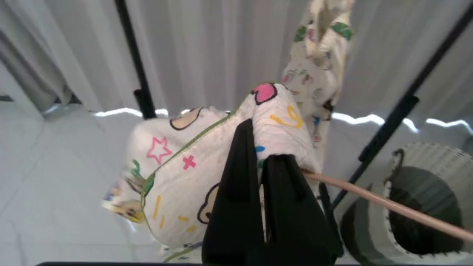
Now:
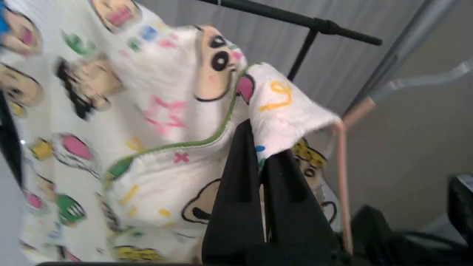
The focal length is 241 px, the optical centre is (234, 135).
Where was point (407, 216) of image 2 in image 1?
out of view
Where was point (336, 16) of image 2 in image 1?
out of view
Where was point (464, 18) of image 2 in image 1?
out of view
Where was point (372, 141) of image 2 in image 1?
out of view
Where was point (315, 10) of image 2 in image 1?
out of view
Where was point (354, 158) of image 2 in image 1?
out of view
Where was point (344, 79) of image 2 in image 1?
out of view
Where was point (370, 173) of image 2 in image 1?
out of view
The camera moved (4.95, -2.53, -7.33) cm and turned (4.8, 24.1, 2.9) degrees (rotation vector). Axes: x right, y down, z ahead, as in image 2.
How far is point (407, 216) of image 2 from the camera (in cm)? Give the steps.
Match in image 1: out of view, so can't triangulate
Depth ~ 139.3 cm
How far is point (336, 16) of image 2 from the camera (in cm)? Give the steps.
Match in image 1: out of view, so can't triangulate
Depth ~ 135.9 cm
